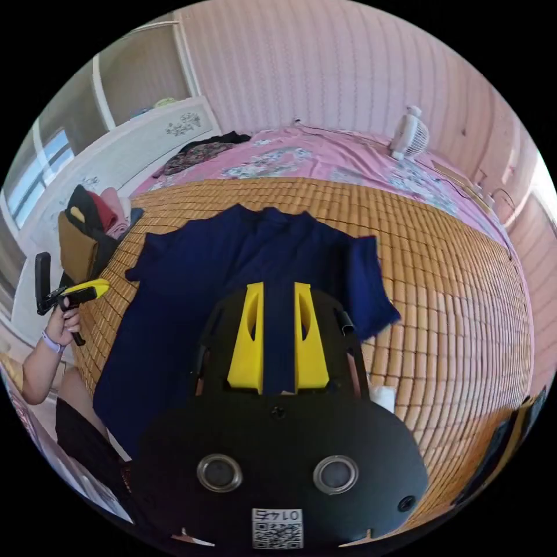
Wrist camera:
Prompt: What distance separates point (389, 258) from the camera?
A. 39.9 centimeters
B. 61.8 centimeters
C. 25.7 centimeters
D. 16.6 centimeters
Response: C. 25.7 centimeters

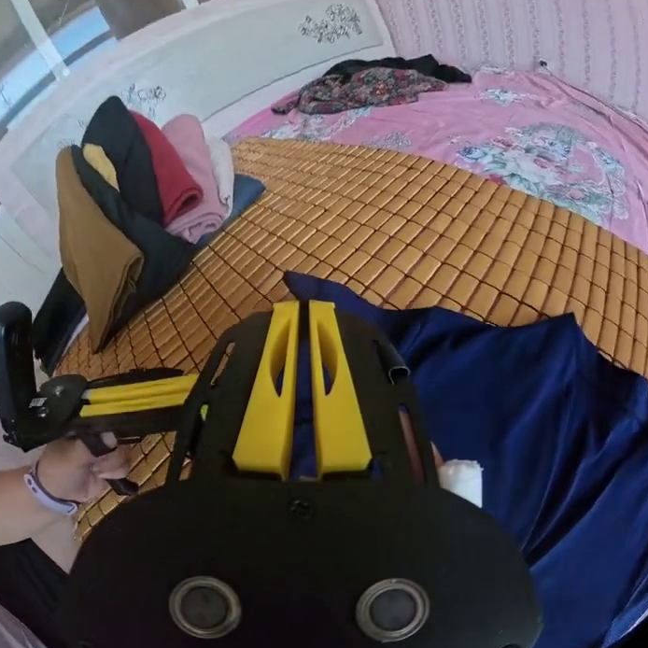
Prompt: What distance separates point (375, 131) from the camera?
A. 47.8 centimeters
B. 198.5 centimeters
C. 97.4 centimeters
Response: A. 47.8 centimeters

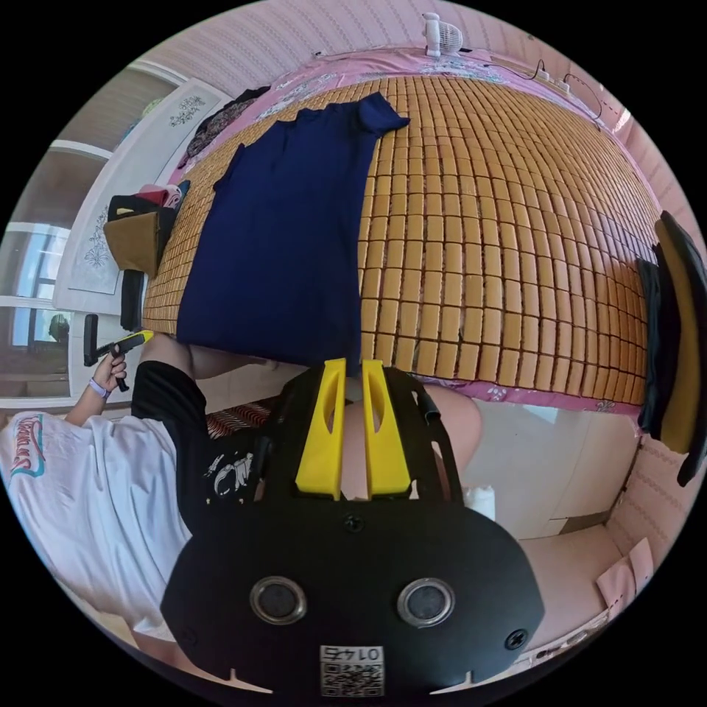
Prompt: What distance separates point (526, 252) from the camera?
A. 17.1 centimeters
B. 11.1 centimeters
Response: A. 17.1 centimeters

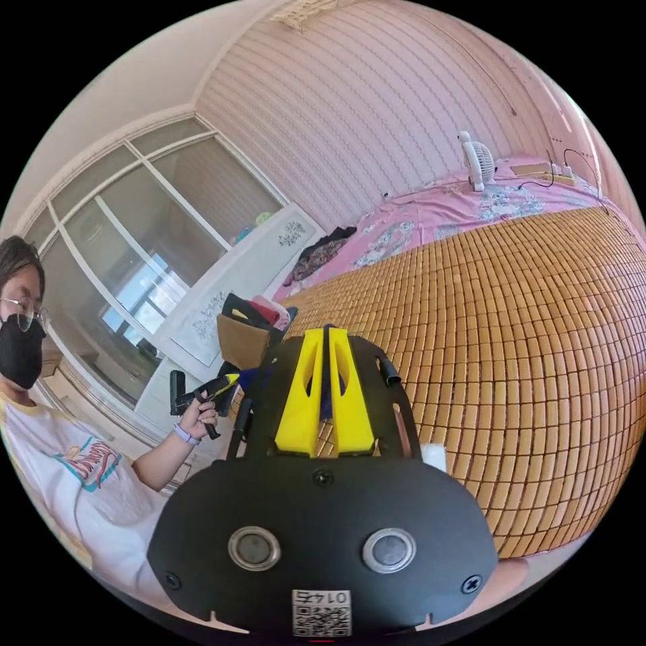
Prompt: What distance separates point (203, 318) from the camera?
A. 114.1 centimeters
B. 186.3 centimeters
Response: A. 114.1 centimeters

